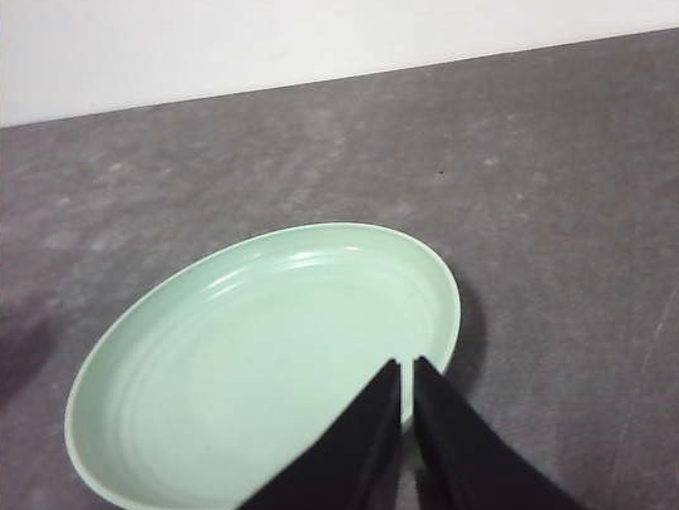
end effector tip to the green plate at 231,367 distance:
213 millimeters
